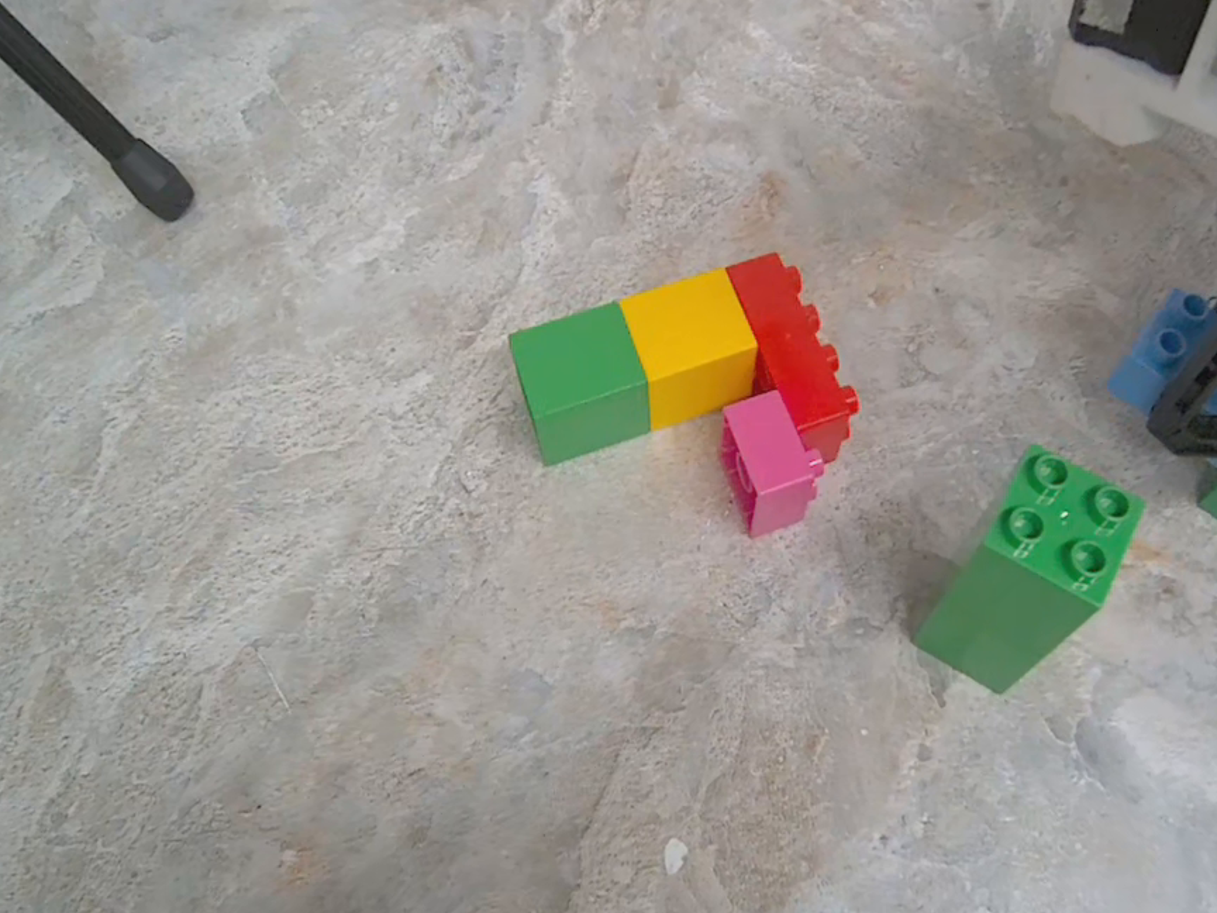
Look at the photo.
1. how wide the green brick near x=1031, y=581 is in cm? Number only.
3.1
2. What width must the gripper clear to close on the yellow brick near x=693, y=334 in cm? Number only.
3.7
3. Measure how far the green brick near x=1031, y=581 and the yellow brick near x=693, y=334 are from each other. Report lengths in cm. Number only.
13.1
